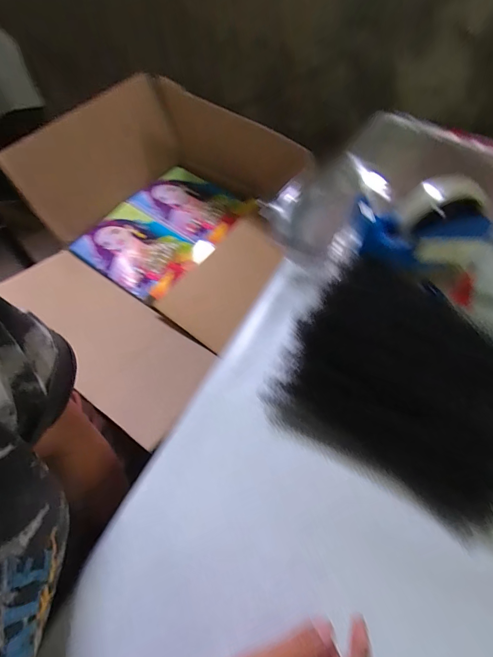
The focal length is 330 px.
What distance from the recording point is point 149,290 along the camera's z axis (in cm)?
58.4

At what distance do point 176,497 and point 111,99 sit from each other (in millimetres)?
703

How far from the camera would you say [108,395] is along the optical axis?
48.0cm

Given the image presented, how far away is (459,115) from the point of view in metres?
0.71

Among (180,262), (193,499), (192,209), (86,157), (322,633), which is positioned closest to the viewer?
(322,633)

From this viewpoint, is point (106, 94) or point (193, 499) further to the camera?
point (106, 94)

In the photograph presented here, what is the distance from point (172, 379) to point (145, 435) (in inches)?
3.67

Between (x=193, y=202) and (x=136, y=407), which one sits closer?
(x=136, y=407)

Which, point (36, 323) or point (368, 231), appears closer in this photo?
point (36, 323)

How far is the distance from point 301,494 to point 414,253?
11.62 inches

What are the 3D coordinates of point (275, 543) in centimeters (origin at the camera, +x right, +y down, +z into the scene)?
(2.6, 19.4, 29.5)

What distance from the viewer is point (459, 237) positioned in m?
0.37

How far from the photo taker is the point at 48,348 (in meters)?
0.23

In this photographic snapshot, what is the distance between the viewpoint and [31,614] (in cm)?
20.4

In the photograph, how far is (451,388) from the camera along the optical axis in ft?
1.30

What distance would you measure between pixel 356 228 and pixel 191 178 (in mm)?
468

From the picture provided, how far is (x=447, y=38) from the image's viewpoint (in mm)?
602

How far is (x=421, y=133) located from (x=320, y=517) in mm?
658

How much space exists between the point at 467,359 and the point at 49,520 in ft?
1.44

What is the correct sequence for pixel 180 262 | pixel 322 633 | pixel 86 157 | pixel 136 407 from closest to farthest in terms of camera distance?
pixel 322 633 → pixel 136 407 → pixel 180 262 → pixel 86 157

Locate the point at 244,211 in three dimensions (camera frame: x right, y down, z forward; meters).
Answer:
(-0.004, -0.237, 0.672)

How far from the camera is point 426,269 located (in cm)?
39.4

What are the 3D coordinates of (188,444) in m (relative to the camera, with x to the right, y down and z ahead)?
(-0.059, 0.118, 0.334)
